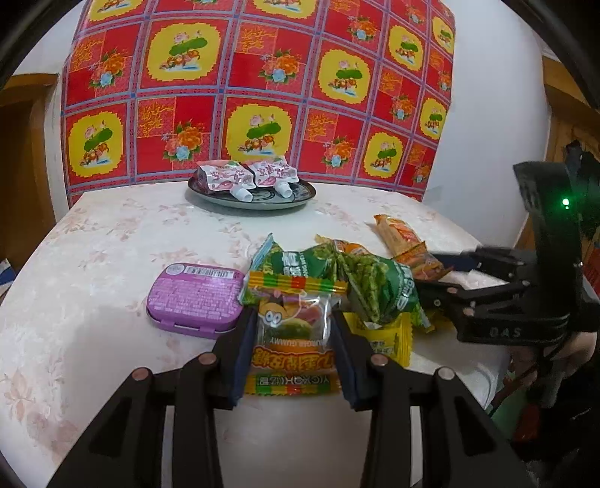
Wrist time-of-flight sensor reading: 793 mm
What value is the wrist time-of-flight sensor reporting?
The wrist time-of-flight sensor is reporting 793 mm.
I'm trying to figure out if the spot at (458,265) or the burger gummy packet near (291,338) is closer to the camera. Which?
The burger gummy packet near (291,338).
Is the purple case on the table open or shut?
Shut.
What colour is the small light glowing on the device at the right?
The small glowing light is green.
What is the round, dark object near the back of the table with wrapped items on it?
It is a plate.
